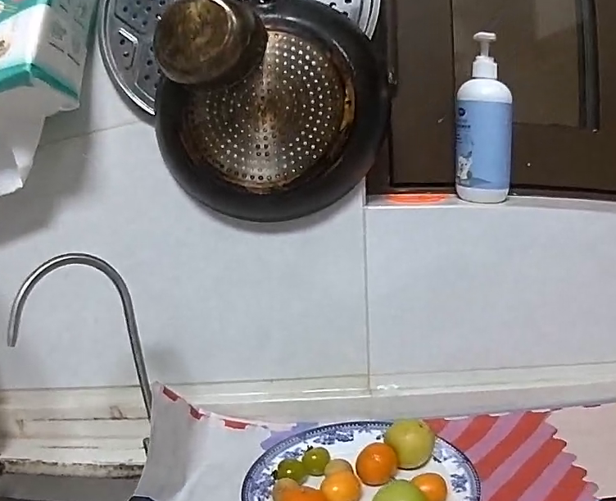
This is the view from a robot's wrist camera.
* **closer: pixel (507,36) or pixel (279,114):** pixel (279,114)
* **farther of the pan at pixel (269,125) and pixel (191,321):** pixel (191,321)
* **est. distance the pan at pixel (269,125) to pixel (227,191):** 7 centimeters
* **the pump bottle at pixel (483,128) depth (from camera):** 49 centimeters
